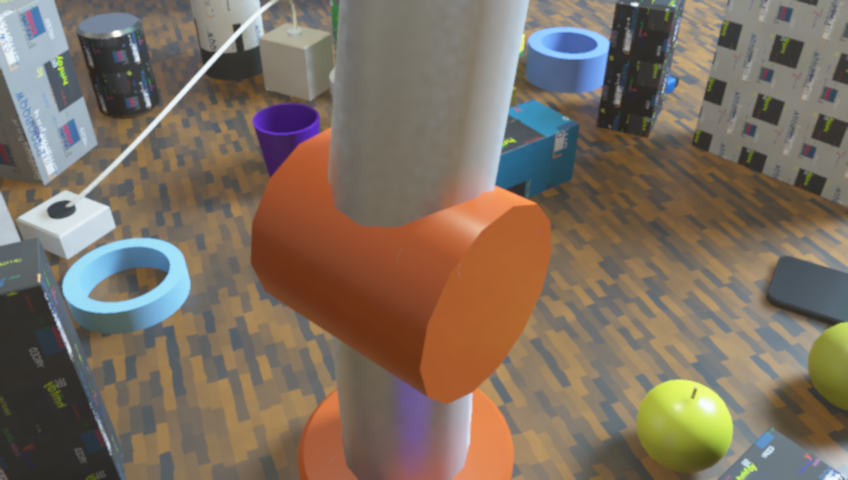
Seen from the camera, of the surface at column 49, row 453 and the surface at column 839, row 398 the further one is the surface at column 839, row 398.
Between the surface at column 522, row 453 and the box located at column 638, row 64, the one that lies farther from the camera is the box located at column 638, row 64.
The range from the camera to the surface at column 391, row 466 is 43.3 cm.
